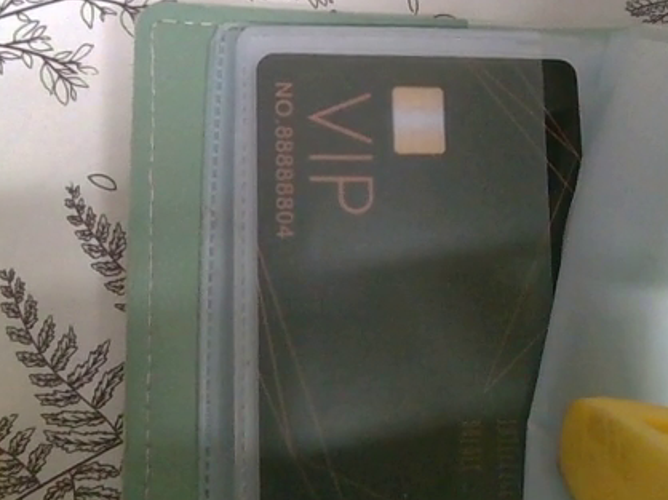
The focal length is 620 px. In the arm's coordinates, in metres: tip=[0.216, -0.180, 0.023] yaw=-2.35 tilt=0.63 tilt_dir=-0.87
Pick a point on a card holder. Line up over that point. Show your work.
Card holder: pixel (170, 293)
Spot straight below the gripper: (297, 420)
Offset right in the picture ≈ -0.020 m
Offset up in the picture ≈ 0.019 m
Picture right, in the arm's axes = (cos(yaw), sin(yaw)) = (cos(-2.35), sin(-2.35)) = (-0.703, -0.711)
Picture up, in the arm's axes = (-sin(yaw), cos(yaw)) = (0.711, -0.703)
Move = offset right × picture right + offset up × picture up = -0.020 × (-0.703, -0.711) + 0.019 × (0.711, -0.703) = (0.028, 0.001) m
New position = tip + move = (0.216, -0.180) + (0.028, 0.001) = (0.244, -0.179) m
Length of the move = √(0.028² + 0.001²) = 0.028 m
Already lined up (within 0.02 m)? 0.028 ≥ 0.02, so no
